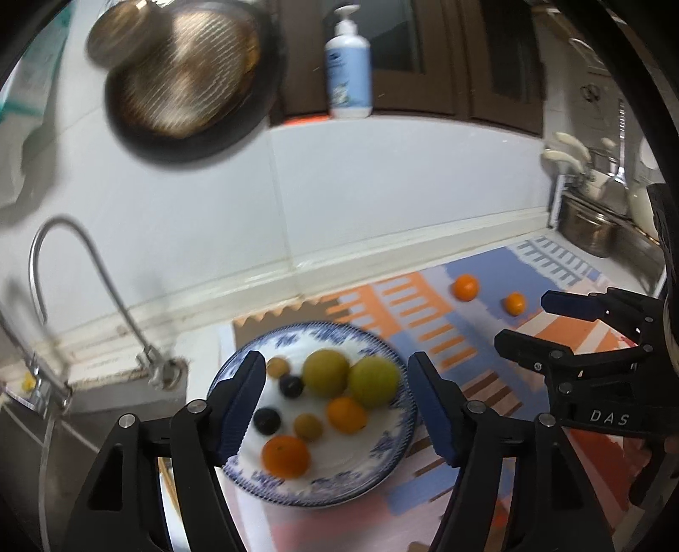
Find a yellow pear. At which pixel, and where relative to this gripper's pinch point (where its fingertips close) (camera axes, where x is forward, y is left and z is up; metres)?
(325, 373), offset (0.099, 0.010, -0.042)

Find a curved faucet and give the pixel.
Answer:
(103, 273)

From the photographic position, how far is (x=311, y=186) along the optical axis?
0.328 m

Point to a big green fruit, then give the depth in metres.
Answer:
(374,381), 0.216 metres

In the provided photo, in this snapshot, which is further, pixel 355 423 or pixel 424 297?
pixel 424 297

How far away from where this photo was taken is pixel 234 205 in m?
0.306

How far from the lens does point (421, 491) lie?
161 mm

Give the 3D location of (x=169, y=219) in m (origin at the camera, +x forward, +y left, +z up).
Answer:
(0.279, 0.217, 0.089)

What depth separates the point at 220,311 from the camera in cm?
36.0

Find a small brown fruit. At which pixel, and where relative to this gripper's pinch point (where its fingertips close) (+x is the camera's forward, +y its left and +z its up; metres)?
(308,426), offset (0.077, 0.025, -0.087)

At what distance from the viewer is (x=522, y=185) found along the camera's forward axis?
46.3 cm

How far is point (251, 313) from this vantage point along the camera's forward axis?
363 mm

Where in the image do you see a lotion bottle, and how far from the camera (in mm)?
(348, 71), 258 mm

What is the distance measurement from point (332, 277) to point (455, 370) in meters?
0.226

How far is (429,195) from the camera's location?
0.398 metres

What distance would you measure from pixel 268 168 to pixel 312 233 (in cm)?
11.4

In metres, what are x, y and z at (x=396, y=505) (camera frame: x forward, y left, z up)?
(0.154, -0.049, -0.177)

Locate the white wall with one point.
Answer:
[205, 205]

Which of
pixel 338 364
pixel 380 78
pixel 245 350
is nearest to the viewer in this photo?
pixel 338 364

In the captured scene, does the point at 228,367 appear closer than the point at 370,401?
No

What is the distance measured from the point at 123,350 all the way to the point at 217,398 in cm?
40.0

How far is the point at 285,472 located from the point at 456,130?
0.507m

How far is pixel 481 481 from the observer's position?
1.66 inches
